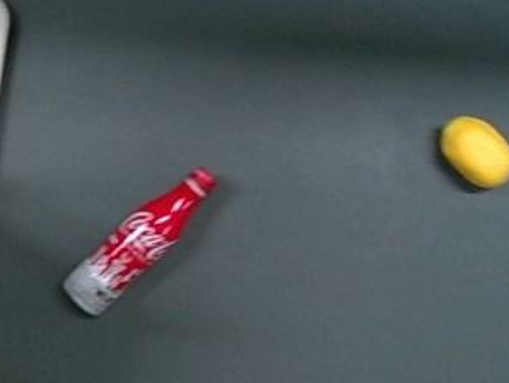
Prompt: Measure the yellow lemon at pixel (480, 153) for me, longest side. Report lengths in centimetres.
Response: 8.5

Prompt: Does the red soda bottle at pixel (149, 229) measure less than 13 cm from side to side? (yes/no)
Response: yes

Prompt: How wide is the yellow lemon at pixel (480, 153) from the gripper's point of view (centimetres)?
Response: 5.5

Prompt: From the camera, how far is the red soda bottle at pixel (149, 229) (centimetres)?
Response: 67.7

